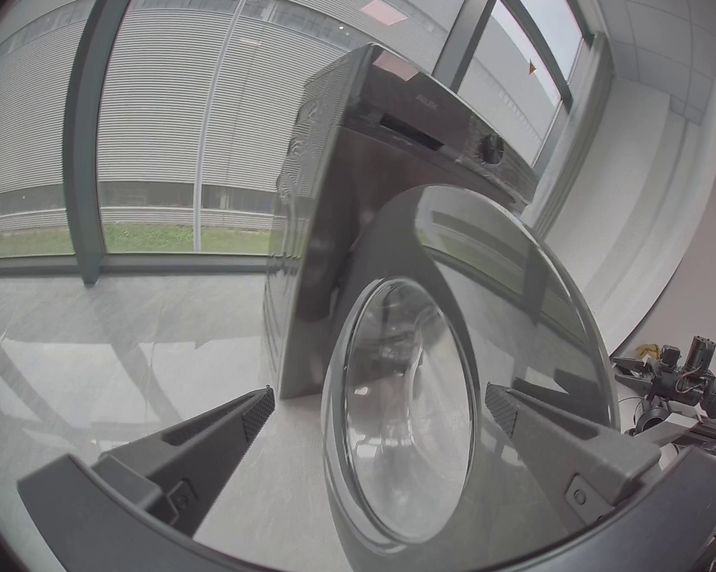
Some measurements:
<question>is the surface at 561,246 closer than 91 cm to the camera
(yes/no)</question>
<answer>no</answer>
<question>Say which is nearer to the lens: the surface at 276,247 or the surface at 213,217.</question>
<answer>surface at 276,247</answer>
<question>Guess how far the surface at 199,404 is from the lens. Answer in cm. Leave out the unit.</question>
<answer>54</answer>
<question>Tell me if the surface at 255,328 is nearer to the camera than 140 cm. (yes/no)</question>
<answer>yes</answer>
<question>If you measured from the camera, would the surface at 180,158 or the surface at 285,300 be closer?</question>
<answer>surface at 285,300</answer>
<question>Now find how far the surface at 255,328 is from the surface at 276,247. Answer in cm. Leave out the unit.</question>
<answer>43</answer>
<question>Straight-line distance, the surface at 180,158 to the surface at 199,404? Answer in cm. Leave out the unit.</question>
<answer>89</answer>
